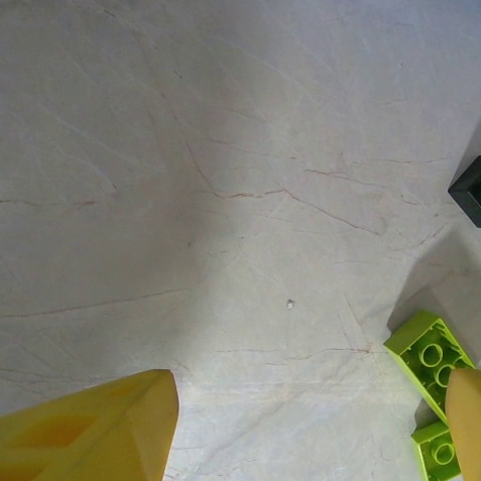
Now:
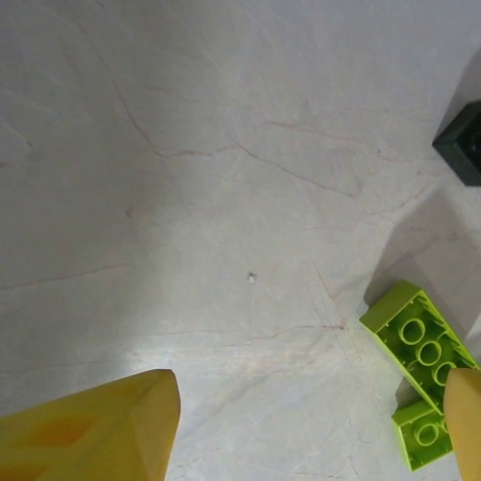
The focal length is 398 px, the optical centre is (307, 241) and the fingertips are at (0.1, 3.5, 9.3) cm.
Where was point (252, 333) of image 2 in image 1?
[289, 353]
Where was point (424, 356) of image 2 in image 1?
[442, 378]
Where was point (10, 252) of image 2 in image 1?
[91, 276]
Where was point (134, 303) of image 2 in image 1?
[189, 322]
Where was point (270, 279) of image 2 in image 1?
[306, 306]
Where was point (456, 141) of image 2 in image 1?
[468, 189]
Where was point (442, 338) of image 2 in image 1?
[457, 362]
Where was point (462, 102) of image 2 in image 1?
[473, 155]
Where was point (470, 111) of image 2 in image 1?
[480, 163]
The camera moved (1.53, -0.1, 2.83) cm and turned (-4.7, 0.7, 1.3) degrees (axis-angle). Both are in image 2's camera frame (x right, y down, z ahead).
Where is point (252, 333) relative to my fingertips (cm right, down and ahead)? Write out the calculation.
Match in image 1: (289, 353)
Lens distortion: small
Without the rotation = (289, 353) rotated by (4.7, -0.7, -1.3) degrees = (287, 319)
Shift in x = 287 - 252 = 35 px
Pixels from centre = 287 - 307 = -20 px
Depth = (focal length * move right - pixels from centre * move ahead) / shift = (398 * 1.53 - (-20) * 2.83) / 35 = (608.94 - (-56.6)) / 35 = 665.54 / 35 = 19.0 cm
Right of the camera = (x - centre x) * depth / focal length = (252 - 307) * 19.0 / 398 = -2.6 cm
Down from the camera = (y - centre y) * depth / focal length = (333 - 241) * 19.0 / 398 = 4.4 cm
Offset = (right, down, depth) - fingertips = (-2.6, 4.4, 19.0) - (0.1, 3.5, 9.3) = (-2.7, 0.9, 9.7) cm
Between the fingers? no
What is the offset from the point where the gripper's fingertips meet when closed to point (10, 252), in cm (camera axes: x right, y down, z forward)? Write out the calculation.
Match in image 1: (91, 276)
Lens distortion: small
Without the rotation = (91, 276) rotated by (4.7, -0.7, -1.3) degrees = (86, 248)
Shift in x = 86 - 10 = 76 px
Pixels from centre = 86 - 307 = -221 px
Depth = (focal length * move right - pixels from centre * move ahead) / shift = (398 * 1.53 - (-221) * 2.83) / 76 = (608.94 - (-625.43)) / 76 = 1234.37 / 76 = 16.2 cm
Right of the camera ≈ -12.3 cm
Down from the camera ≈ 0.5 cm
Offset = (right, down, depth) - fingertips = (-12.3, 0.5, 16.2) - (0.1, 3.5, 9.3) = (-12.4, -3.0, 6.9) cm
Between the fingers? no
